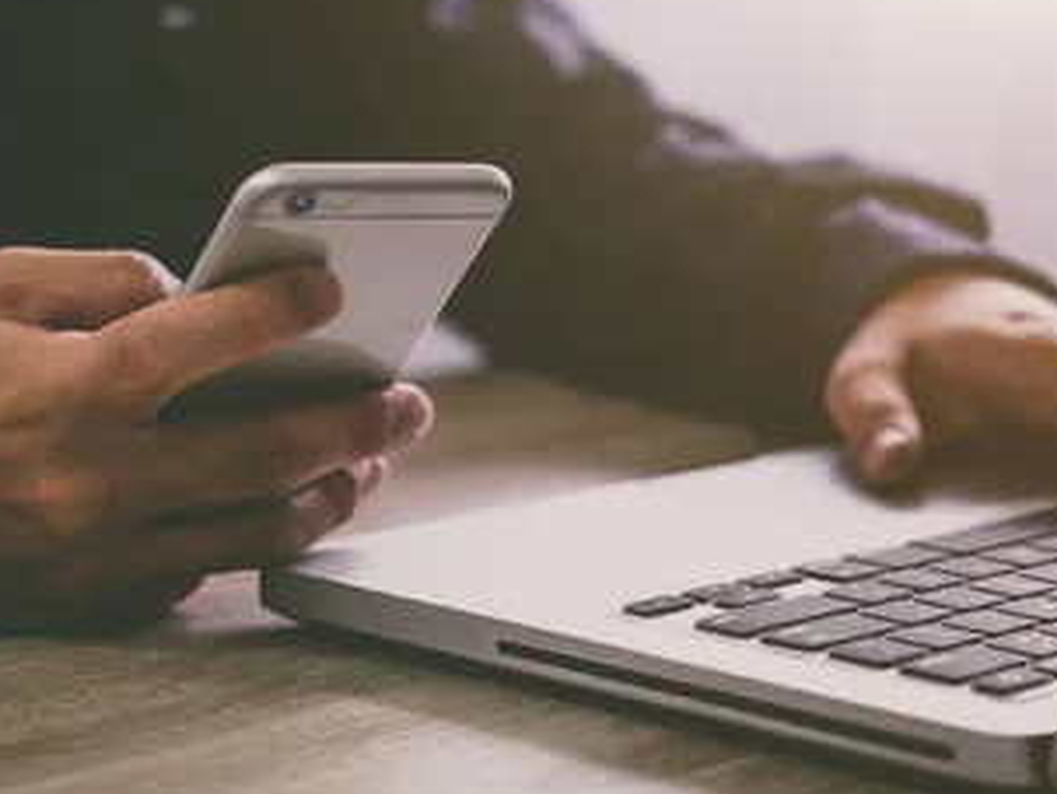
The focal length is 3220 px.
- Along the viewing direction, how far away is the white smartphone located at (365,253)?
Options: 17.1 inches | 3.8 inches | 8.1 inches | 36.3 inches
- 36.3 inches
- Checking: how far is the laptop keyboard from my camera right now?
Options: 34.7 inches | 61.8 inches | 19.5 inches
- 34.7 inches
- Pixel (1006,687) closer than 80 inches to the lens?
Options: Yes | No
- Yes
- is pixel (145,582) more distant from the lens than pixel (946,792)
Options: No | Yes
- Yes
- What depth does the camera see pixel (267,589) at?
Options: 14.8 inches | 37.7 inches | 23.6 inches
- 37.7 inches
